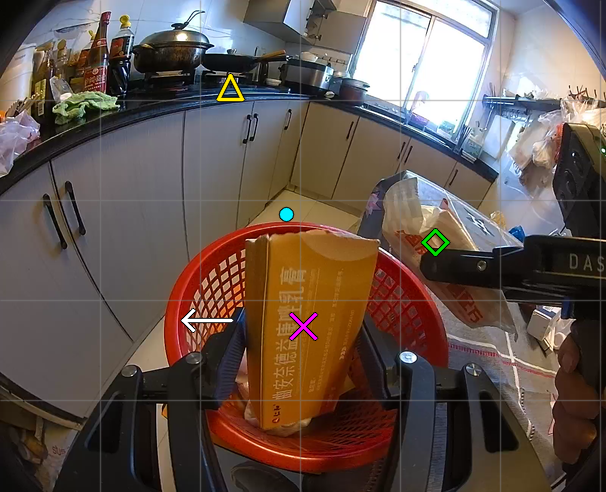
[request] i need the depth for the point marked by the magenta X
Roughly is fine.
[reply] approx. 9 cm
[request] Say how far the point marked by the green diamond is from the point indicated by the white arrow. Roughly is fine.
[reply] approx. 16 cm
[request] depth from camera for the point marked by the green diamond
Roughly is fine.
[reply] approx. 12 cm
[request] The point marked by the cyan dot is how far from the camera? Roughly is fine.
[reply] approx. 156 cm
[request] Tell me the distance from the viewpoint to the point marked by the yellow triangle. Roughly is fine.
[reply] approx. 73 cm
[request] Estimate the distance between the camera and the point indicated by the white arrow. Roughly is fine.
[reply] approx. 13 cm
